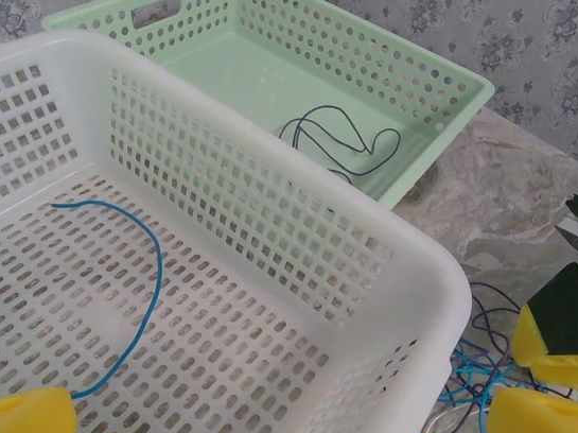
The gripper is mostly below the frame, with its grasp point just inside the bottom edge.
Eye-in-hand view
Input: How far from the tips of my gripper is the white basket seen at (280, 382)? I need it in inches. Return JSON.
Output: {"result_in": 7.5}
